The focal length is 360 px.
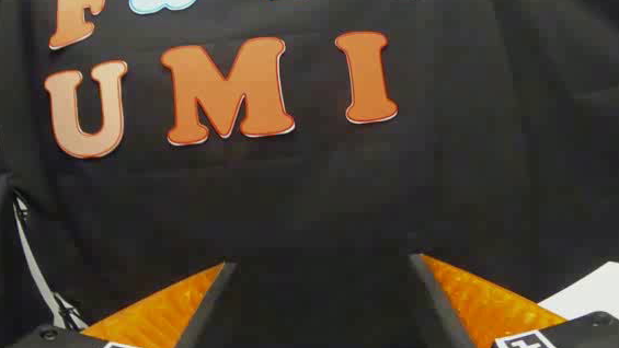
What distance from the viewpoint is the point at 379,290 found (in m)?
1.156

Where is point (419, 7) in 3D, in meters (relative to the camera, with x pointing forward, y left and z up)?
(1.099, -0.391, 0.669)

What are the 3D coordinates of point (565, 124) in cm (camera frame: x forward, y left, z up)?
(103.8, -91.5, 16.7)

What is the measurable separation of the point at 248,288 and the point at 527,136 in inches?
45.91

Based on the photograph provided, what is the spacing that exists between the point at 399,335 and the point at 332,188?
2.305ft

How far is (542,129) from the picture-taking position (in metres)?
1.109

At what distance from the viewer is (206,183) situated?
1.088 m

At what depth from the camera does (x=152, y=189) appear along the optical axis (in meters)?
1.082

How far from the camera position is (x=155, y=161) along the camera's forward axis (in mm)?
1072

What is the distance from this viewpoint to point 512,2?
1.083 metres

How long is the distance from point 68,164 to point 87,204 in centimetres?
17.0

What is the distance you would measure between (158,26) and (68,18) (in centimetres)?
39.6

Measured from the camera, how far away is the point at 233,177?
1.091 metres

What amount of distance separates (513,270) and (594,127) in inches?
26.51

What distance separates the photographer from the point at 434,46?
3.642 feet

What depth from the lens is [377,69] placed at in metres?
1.092

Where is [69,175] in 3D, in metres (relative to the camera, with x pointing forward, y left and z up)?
(1.066, 0.841, -0.042)

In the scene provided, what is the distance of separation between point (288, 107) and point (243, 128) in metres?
0.156
